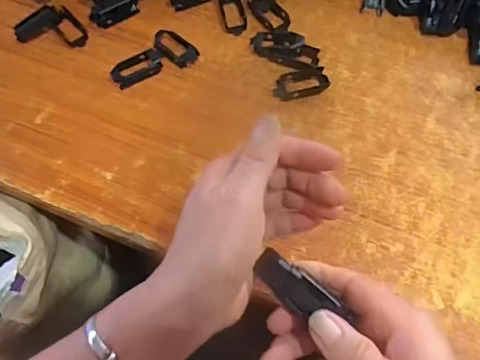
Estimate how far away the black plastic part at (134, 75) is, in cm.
42.9
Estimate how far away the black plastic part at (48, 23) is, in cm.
45.5
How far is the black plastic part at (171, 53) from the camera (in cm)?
43.6
